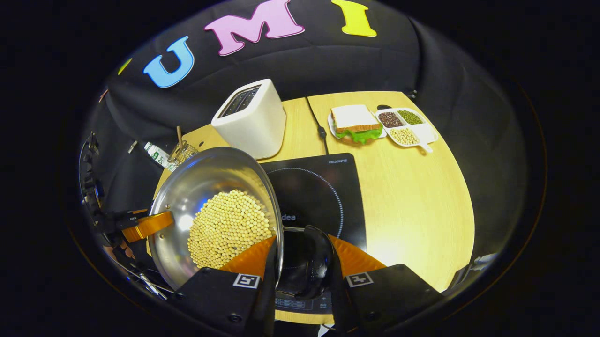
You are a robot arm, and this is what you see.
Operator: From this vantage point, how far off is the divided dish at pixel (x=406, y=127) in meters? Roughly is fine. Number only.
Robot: 0.32
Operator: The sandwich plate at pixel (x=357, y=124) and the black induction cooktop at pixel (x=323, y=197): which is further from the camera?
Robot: sandwich plate
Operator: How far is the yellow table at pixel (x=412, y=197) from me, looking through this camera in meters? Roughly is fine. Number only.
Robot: 0.24
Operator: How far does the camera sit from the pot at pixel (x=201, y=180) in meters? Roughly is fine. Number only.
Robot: 0.21
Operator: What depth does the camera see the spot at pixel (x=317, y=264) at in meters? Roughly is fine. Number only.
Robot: 0.09
